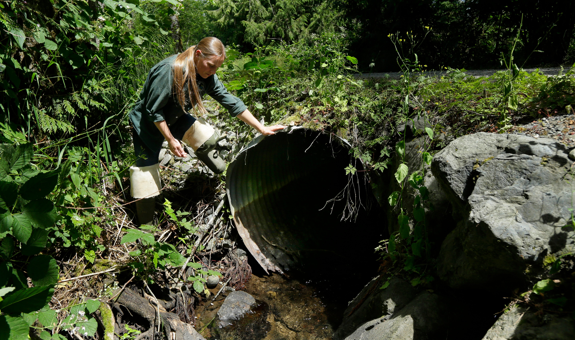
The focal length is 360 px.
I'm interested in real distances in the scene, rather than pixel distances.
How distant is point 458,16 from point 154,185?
744 cm

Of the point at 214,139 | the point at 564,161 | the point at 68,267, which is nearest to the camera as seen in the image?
the point at 564,161

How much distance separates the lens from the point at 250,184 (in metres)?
4.38

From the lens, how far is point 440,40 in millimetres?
7752

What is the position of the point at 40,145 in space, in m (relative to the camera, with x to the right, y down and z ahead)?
(-2.31, -0.23, 3.31)

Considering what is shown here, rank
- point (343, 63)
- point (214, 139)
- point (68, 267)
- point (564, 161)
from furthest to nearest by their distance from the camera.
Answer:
1. point (343, 63)
2. point (214, 139)
3. point (68, 267)
4. point (564, 161)

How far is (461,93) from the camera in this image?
323 cm

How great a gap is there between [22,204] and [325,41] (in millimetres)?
3944

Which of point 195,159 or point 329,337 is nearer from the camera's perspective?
point 329,337

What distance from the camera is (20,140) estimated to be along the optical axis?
290 cm

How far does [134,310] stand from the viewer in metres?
2.99

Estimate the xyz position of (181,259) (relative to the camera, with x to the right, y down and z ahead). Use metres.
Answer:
(-0.95, 0.80, 3.19)

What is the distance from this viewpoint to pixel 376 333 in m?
2.53

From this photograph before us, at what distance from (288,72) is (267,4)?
932cm

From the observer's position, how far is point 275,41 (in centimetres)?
1153

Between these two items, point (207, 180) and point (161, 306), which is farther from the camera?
point (207, 180)

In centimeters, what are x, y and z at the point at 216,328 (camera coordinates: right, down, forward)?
(-68, 152, 340)

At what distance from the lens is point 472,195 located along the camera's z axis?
218cm

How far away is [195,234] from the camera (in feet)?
13.0

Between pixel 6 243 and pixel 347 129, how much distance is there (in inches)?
115

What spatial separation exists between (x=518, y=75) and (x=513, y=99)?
0.45 meters

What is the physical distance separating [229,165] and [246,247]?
1069 mm

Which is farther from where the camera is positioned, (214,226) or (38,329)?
(214,226)
